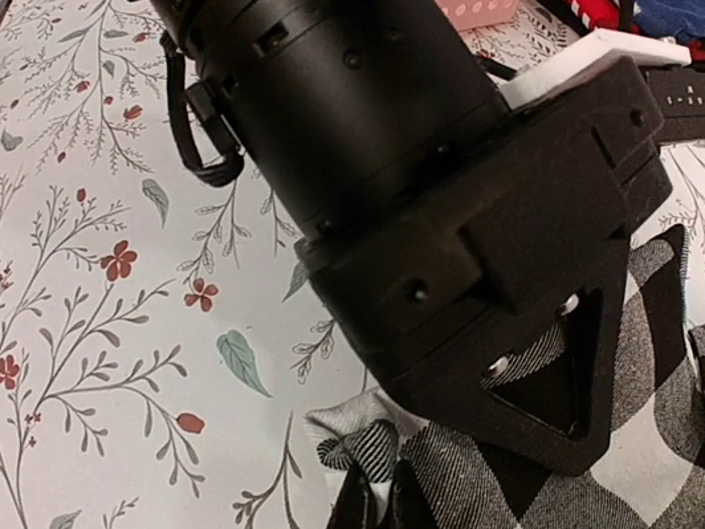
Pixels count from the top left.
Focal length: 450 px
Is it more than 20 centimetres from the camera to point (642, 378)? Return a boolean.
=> false
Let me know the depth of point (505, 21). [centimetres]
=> around 28.4 centimetres
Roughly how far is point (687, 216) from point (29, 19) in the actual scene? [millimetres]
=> around 529 millimetres
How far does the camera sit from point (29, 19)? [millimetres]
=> around 289 millimetres
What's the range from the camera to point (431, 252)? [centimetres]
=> around 7.2 centimetres
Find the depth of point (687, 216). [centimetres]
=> around 21.6 centimetres
